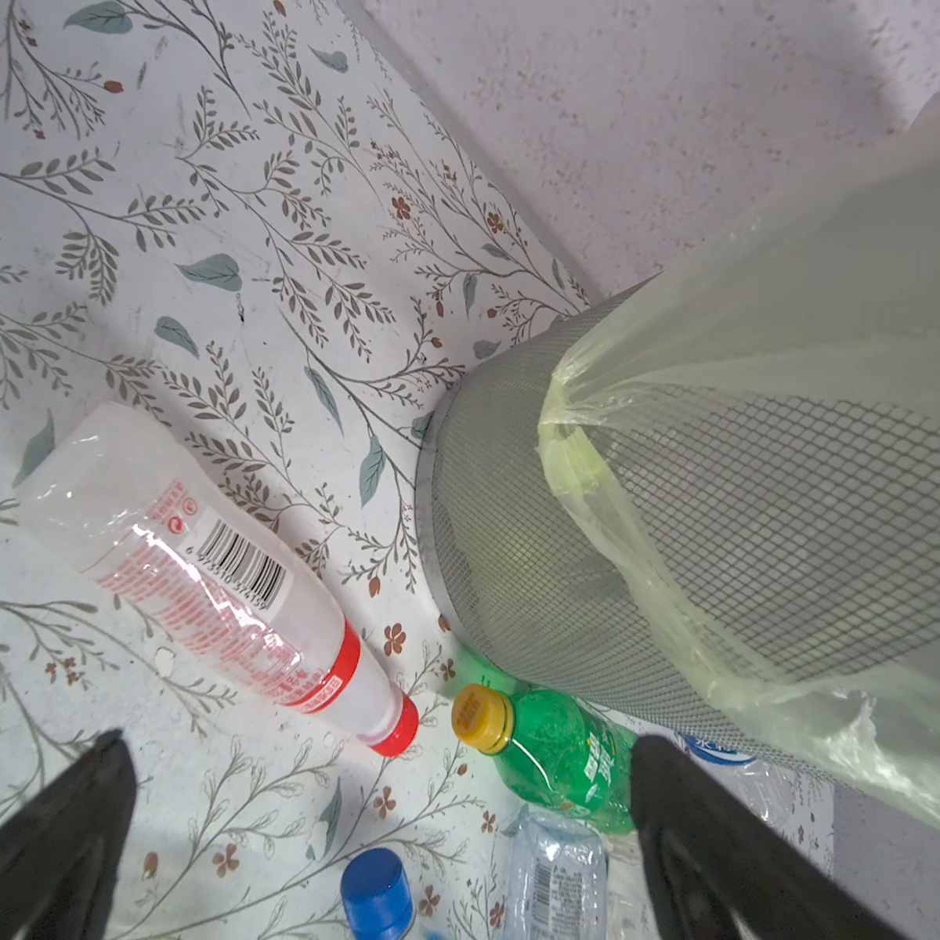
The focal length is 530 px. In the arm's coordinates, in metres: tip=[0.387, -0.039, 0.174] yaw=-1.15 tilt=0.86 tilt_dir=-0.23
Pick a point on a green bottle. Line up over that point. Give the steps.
Green bottle: pixel (560, 752)
Spot straight below the gripper: (173, 650)
Offset right in the image ≈ 0.196 m
Offset up in the image ≈ -0.062 m
Image right, in the arm's axes = (cos(yaw), sin(yaw)) = (cos(-1.15), sin(-1.15)) = (0.408, -0.913)
Image up, in the arm's axes = (-sin(yaw), cos(yaw)) = (0.913, 0.408)
Move = offset right * image right + offset up * image up = 0.196 * (0.408, -0.913) + (-0.062) * (0.913, 0.408) = (0.023, -0.204) m
New position = tip + move = (0.387, -0.039) + (0.023, -0.204) = (0.410, -0.243) m
Distance to move = sqrt(0.023^2 + (-0.204)^2) = 0.205 m
Lined up already (within 0.02 m)? 0.205 >= 0.02, so no
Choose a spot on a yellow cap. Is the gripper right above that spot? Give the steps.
Yellow cap: pixel (482, 710)
Spot straight below the gripper: (173, 650)
Offset right in the image ≈ 0.149 m
Offset up in the image ≈ -0.037 m
Image right, in the arm's axes = (cos(yaw), sin(yaw)) = (cos(-1.15), sin(-1.15)) = (0.408, -0.913)
Image up, in the arm's axes = (-sin(yaw), cos(yaw)) = (0.913, 0.408)
Move = offset right * image right + offset up * image up = 0.149 * (0.408, -0.913) + (-0.037) * (0.913, 0.408) = (0.027, -0.151) m
New position = tip + move = (0.387, -0.039) + (0.027, -0.151) = (0.414, -0.190) m
Distance to move = sqrt(0.027^2 + (-0.151)^2) = 0.153 m
Lined up (within 0.02 m)? 0.153 >= 0.02, so no
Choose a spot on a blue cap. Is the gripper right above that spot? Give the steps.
Blue cap: pixel (372, 886)
Spot straight below the gripper: (173, 650)
Offset right in the image ≈ 0.080 m
Offset up in the image ≈ -0.095 m
Image right, in the arm's axes = (cos(yaw), sin(yaw)) = (cos(-1.15), sin(-1.15)) = (0.408, -0.913)
Image up, in the arm's axes = (-sin(yaw), cos(yaw)) = (0.913, 0.408)
Move = offset right * image right + offset up * image up = 0.080 * (0.408, -0.913) + (-0.095) * (0.913, 0.408) = (-0.054, -0.112) m
New position = tip + move = (0.387, -0.039) + (-0.054, -0.112) = (0.333, -0.151) m
Distance to move = sqrt((-0.054)^2 + (-0.112)^2) = 0.124 m
Lined up (within 0.02 m)? 0.124 >= 0.02, so no
